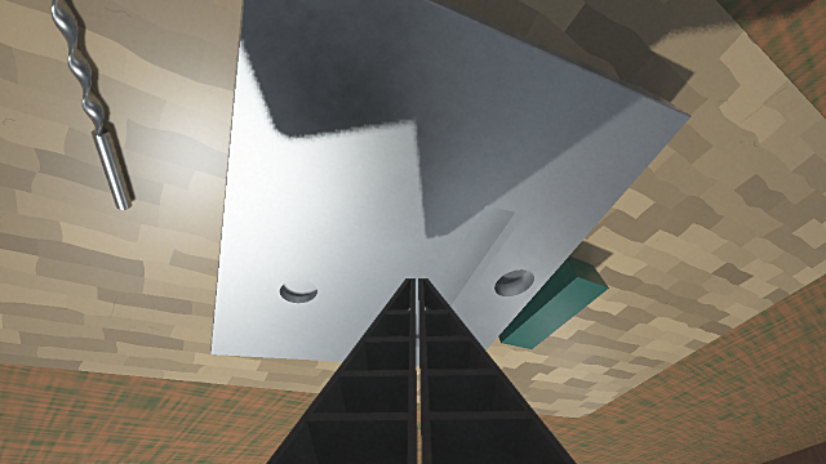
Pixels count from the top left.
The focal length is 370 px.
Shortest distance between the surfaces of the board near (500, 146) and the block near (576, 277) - 0.5 centimeters
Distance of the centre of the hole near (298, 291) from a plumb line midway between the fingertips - 5.0 centimeters
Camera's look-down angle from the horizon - 47°
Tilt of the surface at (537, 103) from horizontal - 0°
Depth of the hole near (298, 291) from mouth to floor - 0.4 centimeters
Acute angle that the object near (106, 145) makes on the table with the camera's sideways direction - 77°
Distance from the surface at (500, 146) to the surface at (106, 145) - 12.6 centimeters
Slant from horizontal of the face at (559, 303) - 1°
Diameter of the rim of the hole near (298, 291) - 1.6 centimeters
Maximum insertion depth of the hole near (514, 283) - 0.8 centimeters
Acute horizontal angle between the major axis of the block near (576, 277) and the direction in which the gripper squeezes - 59°
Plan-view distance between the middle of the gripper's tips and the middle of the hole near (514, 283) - 5.9 centimeters
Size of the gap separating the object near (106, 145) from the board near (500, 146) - 3.2 centimeters
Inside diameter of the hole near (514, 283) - 2.0 centimeters
